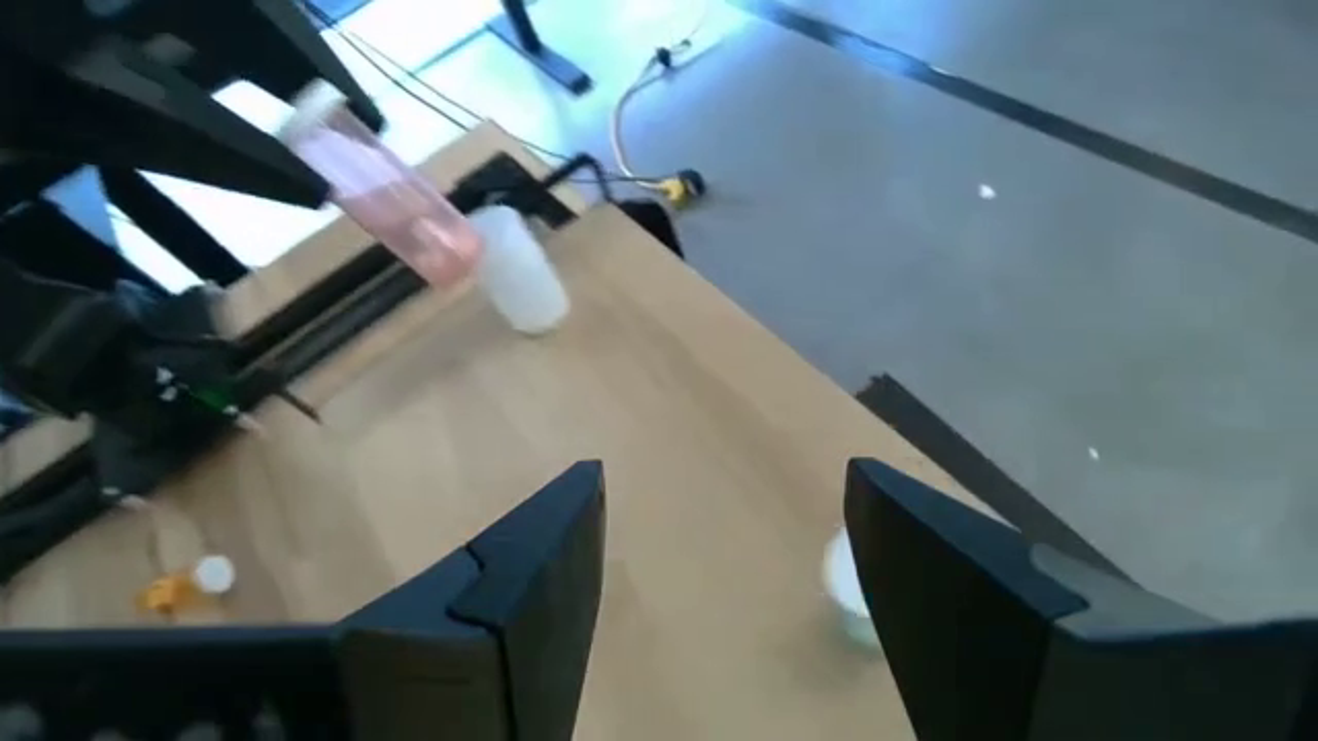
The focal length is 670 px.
Assuming the white bottle near <519, 280> and the white cap near <318, 99> were identical in real size, which would cover fewer pixels, the white bottle near <519, 280> or the white cap near <318, 99>? The white bottle
Is the white bottle near <519, 280>'s center x pixel coordinate less than the white cap near <318, 99>'s? No
With col = 1 - int(2 * x / width), which index would the pink bottle near <386, 196> get, column 0 or column 1? Column 1
Would denying that the white bottle near <519, 280> is to the left of the white cap near <318, 99> be a mistake? No
If the gripper always grabs whichever remaining object is closest to the camera, would it grab the white cap near <318, 99> earlier than the white bottle near <519, 280>? Yes
